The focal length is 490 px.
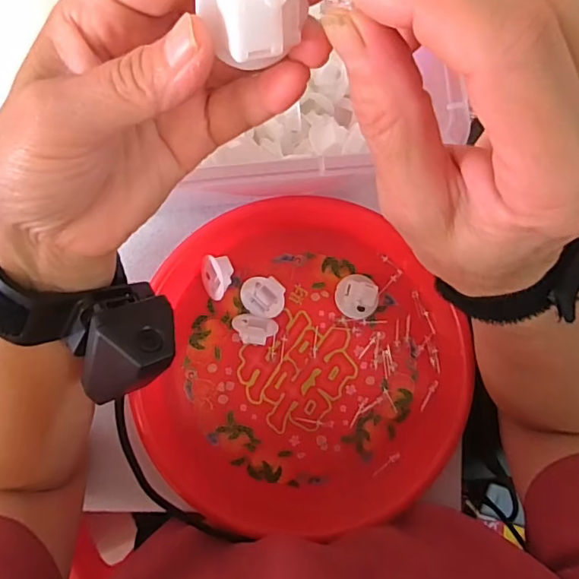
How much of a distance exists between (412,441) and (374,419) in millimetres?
33

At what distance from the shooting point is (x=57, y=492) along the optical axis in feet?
1.042

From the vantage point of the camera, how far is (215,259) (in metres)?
0.351

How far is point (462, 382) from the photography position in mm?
354

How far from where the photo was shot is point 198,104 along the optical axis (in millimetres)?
185

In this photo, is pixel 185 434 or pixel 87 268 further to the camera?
pixel 185 434

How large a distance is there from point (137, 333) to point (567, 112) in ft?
0.543

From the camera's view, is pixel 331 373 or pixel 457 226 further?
pixel 331 373

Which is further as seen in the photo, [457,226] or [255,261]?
[255,261]

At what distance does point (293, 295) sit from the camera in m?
0.375

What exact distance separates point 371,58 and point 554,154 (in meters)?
0.049

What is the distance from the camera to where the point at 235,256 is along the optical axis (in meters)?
0.371

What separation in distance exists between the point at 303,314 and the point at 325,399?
0.217ft

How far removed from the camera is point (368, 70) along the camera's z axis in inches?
4.94

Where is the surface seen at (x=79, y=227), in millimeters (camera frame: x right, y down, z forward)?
(-81, -24, 190)

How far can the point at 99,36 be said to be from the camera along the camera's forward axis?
16.3cm

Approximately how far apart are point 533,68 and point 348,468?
1.069ft

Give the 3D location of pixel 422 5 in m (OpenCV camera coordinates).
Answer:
(0.028, -0.061, 0.106)

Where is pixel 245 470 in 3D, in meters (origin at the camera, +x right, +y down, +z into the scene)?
(-0.033, 0.137, 0.374)

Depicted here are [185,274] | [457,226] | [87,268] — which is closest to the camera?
[457,226]

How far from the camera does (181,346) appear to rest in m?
0.372

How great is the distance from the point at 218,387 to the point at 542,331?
0.758 feet

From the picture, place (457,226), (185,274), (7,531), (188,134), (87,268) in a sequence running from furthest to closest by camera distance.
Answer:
(185,274)
(7,531)
(87,268)
(188,134)
(457,226)
